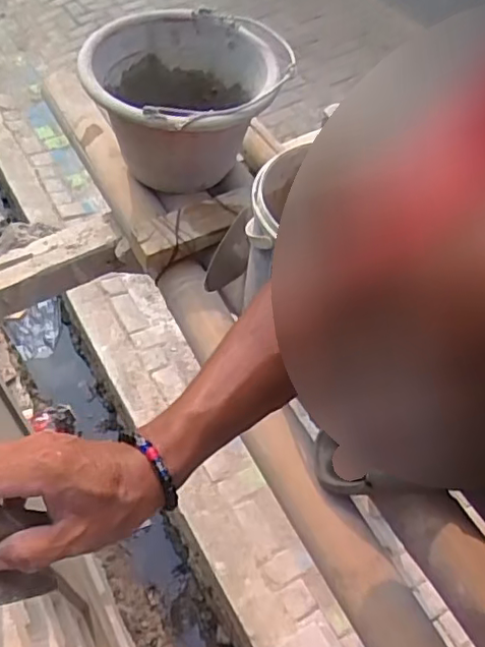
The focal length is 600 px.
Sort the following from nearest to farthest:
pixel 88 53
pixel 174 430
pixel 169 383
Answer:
1. pixel 174 430
2. pixel 88 53
3. pixel 169 383

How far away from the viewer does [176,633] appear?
201.4cm

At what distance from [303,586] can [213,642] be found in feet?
1.37

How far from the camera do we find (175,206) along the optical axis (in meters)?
0.83

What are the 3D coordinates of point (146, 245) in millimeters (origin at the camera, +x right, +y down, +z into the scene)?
(-115, -94, 712)

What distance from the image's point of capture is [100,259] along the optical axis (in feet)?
2.82

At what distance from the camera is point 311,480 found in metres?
0.60

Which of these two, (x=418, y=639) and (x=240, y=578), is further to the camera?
(x=240, y=578)

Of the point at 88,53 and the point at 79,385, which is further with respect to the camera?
the point at 79,385

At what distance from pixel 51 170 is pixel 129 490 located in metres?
2.59

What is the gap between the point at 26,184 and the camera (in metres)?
2.60

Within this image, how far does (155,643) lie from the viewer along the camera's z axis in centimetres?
199.4

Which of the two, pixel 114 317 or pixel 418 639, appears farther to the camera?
pixel 114 317

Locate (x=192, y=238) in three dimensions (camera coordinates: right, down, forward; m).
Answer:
(-0.062, -0.104, 0.729)

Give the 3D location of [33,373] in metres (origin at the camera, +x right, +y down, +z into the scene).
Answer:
(-0.899, 0.214, 2.526)

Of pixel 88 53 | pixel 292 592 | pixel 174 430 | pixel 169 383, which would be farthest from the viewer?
pixel 169 383

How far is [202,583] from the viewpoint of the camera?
6.460 ft

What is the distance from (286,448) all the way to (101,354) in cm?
174.2

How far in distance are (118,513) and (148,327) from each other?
2013 millimetres

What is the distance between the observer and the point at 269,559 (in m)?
1.89

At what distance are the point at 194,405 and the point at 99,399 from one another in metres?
2.23

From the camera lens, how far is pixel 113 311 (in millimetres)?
2338

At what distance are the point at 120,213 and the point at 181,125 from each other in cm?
22.4
